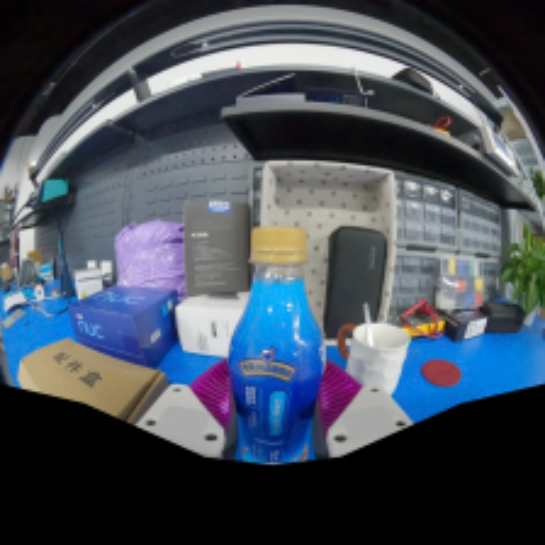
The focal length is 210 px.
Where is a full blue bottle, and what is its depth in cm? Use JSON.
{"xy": [276, 354], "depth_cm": 9.0}
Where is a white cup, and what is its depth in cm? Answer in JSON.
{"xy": [378, 356], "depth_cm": 21.4}
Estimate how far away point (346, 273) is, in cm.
36.9
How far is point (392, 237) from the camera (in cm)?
34.5
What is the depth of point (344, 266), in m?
0.37
